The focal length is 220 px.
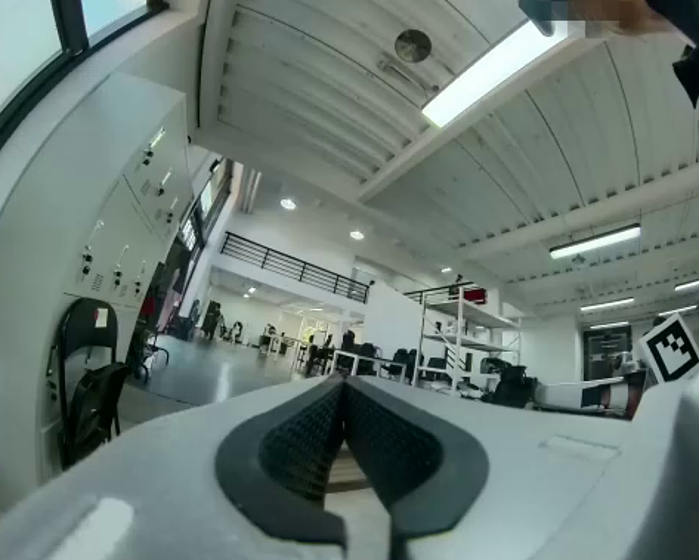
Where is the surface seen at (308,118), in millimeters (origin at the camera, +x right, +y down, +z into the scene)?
(-367, -1469, 1733)

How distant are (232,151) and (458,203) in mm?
2604

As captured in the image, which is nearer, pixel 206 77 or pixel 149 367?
pixel 206 77

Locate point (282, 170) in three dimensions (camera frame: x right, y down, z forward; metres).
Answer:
(-0.686, -1.137, 2.108)

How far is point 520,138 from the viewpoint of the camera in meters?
1.44

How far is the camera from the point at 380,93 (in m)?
1.42

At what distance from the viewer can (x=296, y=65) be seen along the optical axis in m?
1.26

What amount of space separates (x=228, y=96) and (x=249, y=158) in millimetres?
650

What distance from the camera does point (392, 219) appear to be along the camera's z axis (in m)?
2.75

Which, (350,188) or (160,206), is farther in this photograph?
(350,188)

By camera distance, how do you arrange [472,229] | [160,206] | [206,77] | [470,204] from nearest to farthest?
[160,206] < [206,77] < [470,204] < [472,229]

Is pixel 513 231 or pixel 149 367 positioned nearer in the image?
pixel 149 367

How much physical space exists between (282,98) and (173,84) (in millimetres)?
905

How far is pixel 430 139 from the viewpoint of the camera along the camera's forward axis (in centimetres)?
157.3

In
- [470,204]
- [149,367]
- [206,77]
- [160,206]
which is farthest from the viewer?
[470,204]

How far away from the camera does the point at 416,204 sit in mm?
2667

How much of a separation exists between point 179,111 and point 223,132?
5.068ft

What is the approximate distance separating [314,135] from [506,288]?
450.6cm

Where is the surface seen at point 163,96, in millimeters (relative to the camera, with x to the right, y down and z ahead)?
(-755, -743, 569)

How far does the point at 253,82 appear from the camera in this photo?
1.40m

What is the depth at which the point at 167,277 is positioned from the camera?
179.5 centimetres

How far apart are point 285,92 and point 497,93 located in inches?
64.04

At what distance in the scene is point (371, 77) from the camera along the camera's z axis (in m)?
1.29
